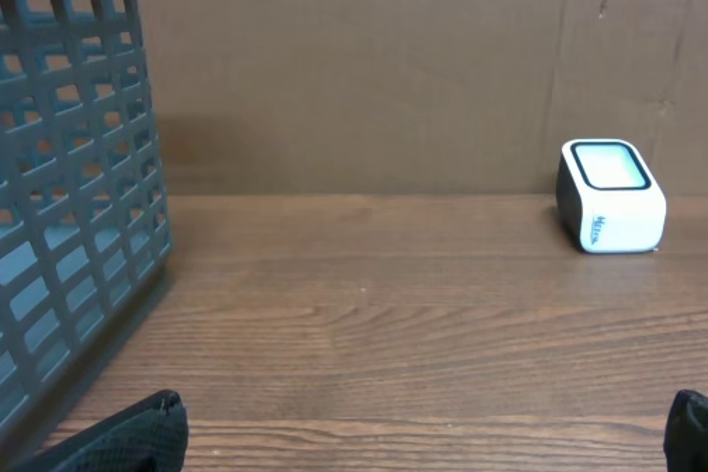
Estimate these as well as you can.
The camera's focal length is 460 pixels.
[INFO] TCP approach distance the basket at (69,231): 19 cm
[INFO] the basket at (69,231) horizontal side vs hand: left
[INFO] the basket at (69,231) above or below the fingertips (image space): above
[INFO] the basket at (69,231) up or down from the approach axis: down
